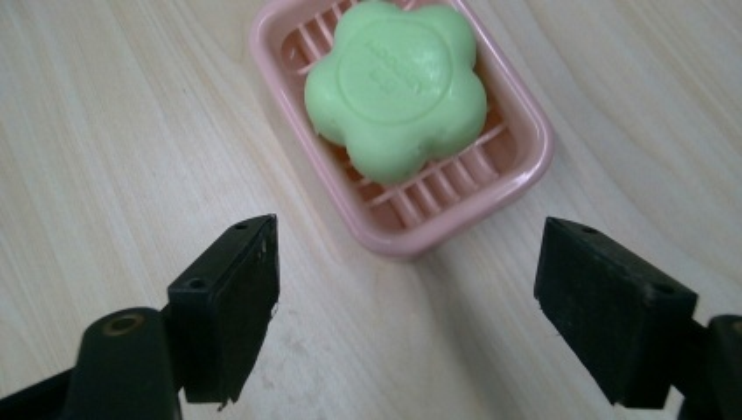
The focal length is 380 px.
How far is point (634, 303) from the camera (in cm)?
6.5
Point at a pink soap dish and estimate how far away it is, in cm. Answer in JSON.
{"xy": [405, 216], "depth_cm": 15.8}
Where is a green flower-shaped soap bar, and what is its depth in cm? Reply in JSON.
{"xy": [394, 100], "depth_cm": 12.7}
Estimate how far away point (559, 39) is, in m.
0.177
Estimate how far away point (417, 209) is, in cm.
15.9
